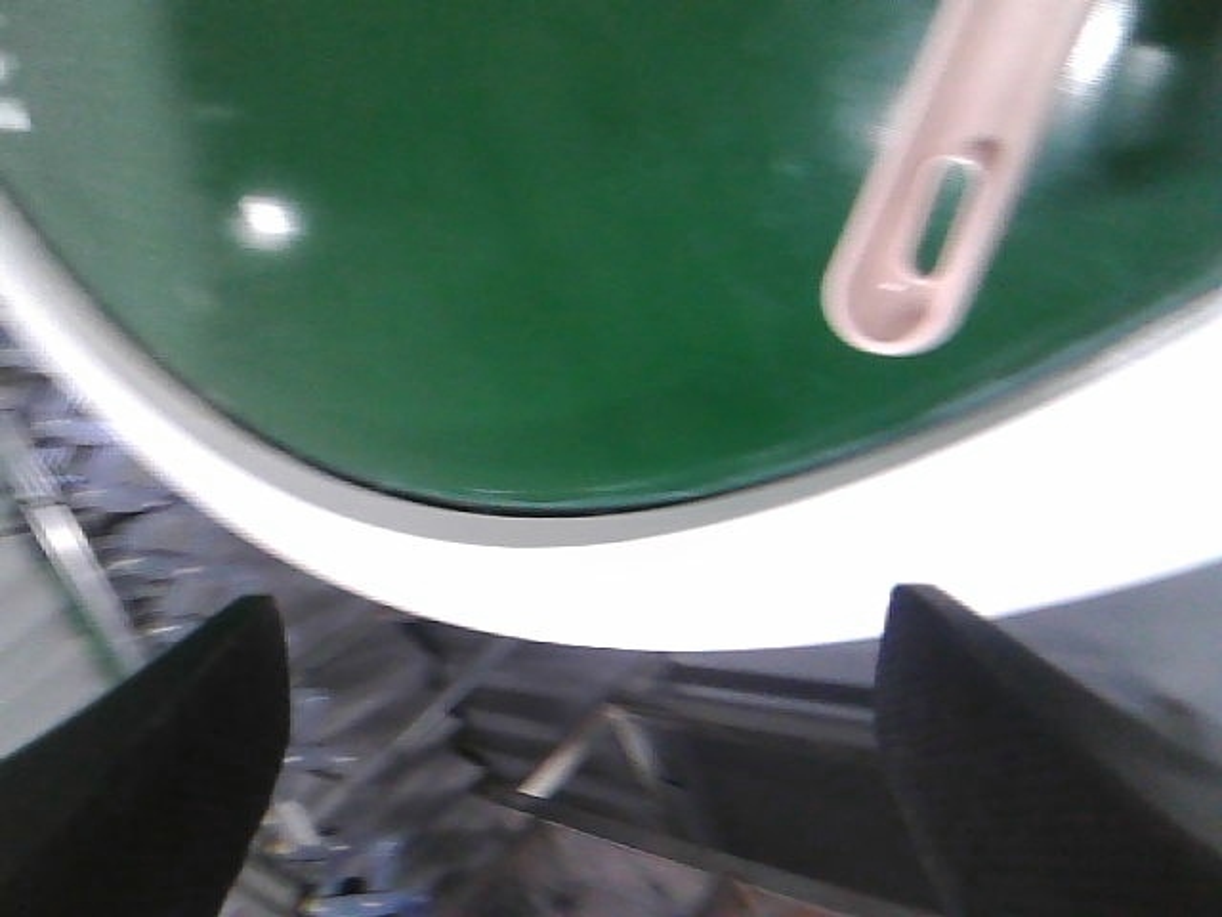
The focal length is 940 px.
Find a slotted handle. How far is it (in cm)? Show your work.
Location: (974, 106)
Opposite edges: (889, 137), (1017, 192)
Span in the image = √((1017 - 889)² + (192 - 137)²) = 139 px
True span ≈ 3.1 cm
Depth = focal length × true span / span in the image = 940 × 3.1 / 139 = 21.0 cm
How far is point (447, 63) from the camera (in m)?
0.407
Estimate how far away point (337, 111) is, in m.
0.477
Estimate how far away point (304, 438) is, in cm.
56.3
